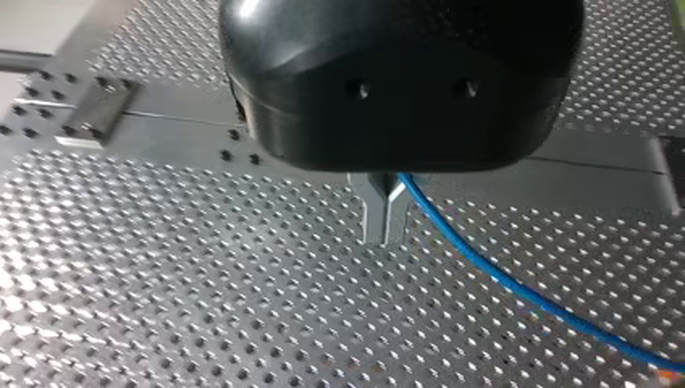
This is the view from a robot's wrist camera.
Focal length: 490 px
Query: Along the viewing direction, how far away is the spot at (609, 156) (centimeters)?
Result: 51.3 centimeters
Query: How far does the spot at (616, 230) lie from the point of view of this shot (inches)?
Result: 18.1 inches
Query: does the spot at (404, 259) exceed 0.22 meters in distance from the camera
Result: yep
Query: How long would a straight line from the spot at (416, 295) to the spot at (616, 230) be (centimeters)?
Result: 20.4 centimeters
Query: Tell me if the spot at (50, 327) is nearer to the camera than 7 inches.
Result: nope
